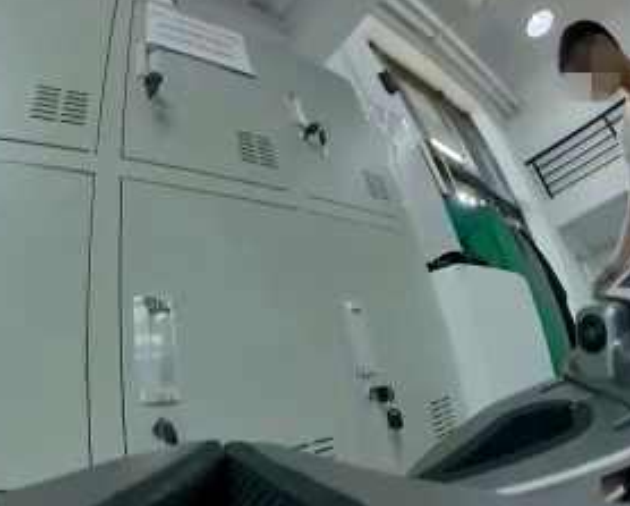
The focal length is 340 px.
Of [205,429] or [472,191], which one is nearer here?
[205,429]

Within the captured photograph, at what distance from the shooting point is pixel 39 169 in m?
0.276

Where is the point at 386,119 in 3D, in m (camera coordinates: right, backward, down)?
(0.251, -1.148, -0.446)

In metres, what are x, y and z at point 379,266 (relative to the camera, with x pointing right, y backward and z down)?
(0.109, -0.592, 0.022)

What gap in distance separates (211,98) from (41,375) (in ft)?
1.509

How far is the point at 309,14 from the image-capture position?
1520mm

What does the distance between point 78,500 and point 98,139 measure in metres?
0.403

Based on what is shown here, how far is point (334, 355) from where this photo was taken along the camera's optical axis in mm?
441

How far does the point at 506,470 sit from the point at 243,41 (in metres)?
0.777

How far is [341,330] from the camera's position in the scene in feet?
1.536

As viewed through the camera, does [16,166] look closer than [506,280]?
Yes

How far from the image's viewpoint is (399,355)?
532mm

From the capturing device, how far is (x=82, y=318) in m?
0.255

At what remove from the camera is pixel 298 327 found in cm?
42.0

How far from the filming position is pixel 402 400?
49.6cm

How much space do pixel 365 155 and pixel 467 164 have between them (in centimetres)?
387.3

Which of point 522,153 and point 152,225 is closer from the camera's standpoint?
point 152,225

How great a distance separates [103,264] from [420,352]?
0.501 m

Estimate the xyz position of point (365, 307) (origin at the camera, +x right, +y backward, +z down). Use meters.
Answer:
(0.078, -0.524, 0.081)

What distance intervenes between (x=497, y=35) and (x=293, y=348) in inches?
249.59

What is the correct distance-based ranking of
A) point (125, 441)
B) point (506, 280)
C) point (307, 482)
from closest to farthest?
1. point (307, 482)
2. point (125, 441)
3. point (506, 280)

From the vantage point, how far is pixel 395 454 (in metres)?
0.444

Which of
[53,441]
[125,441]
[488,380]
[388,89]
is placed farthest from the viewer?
[388,89]
